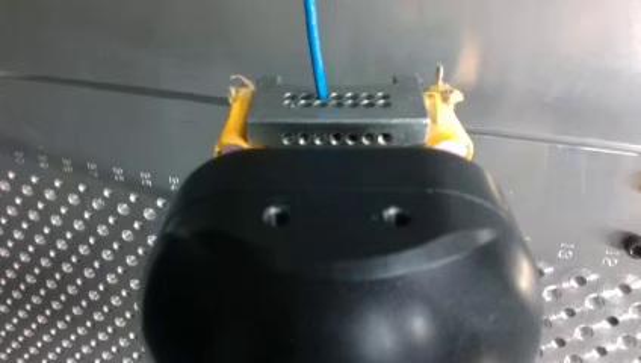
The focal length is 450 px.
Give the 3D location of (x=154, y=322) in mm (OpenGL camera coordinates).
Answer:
(-28, -23, -78)

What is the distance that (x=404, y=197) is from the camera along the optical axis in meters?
0.08

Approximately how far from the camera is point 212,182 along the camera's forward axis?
0.279 ft

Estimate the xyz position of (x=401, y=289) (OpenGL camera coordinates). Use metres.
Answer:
(0.012, -0.015, -0.068)

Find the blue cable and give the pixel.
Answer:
[313,46]

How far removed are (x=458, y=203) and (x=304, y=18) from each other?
164 millimetres

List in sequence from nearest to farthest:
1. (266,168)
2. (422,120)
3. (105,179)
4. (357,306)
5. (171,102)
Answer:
(357,306), (266,168), (422,120), (171,102), (105,179)

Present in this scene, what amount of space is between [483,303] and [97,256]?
1.038ft

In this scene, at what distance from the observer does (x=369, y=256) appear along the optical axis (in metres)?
0.07

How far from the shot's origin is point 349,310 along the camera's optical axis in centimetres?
6.6

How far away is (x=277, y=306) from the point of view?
67 millimetres

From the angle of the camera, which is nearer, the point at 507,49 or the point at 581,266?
the point at 507,49

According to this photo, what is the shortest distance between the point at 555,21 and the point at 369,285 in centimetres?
17.1

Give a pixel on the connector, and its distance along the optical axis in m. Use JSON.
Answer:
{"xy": [336, 114], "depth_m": 0.119}

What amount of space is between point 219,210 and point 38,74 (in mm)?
262

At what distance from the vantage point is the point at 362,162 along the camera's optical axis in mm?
87

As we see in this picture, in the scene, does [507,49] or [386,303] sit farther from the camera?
[507,49]

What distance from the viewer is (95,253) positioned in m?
0.33

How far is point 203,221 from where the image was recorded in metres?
0.08
